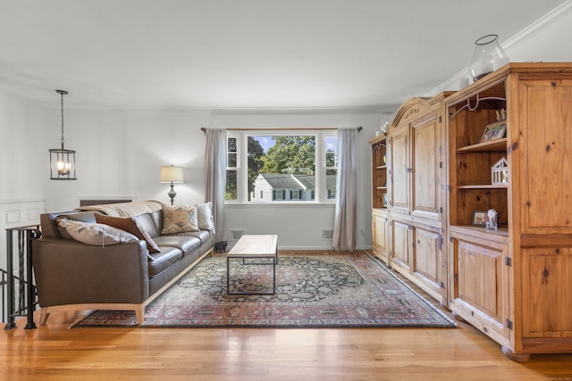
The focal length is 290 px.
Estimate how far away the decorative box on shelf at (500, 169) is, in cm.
220.1
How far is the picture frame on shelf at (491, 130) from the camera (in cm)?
217.4
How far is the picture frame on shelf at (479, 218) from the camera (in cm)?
233.2
